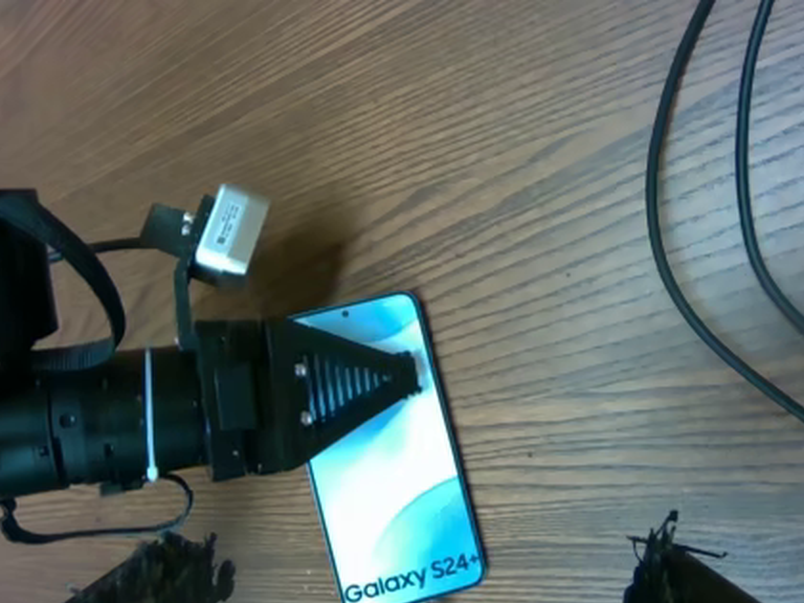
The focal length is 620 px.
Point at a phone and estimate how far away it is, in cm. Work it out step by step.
Location: (391, 498)
Edges: (308, 472), (453, 436)
Span in the image = sqrt((453 - 308)^2 + (472 - 436)^2) = 149 px
True span ≈ 7.9 cm
Distance = focal length * true span / span in the image = 620 * 7.9 / 149 = 32.9 cm
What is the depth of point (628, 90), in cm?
27.9
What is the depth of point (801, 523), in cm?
25.9
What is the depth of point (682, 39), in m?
0.268
